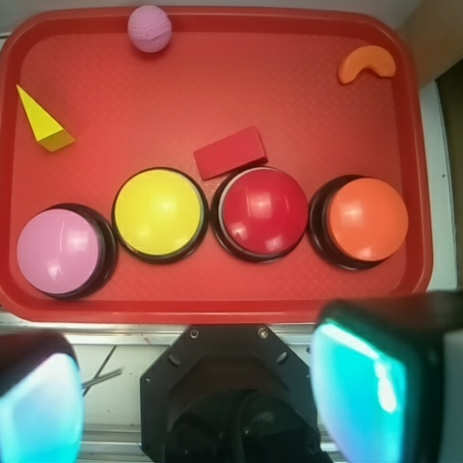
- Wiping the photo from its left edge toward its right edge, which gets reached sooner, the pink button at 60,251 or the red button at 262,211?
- The pink button.
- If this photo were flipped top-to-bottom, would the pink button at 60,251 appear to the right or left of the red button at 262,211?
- Left.
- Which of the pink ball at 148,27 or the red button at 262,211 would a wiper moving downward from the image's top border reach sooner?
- The pink ball.
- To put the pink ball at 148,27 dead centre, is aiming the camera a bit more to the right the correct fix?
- No.
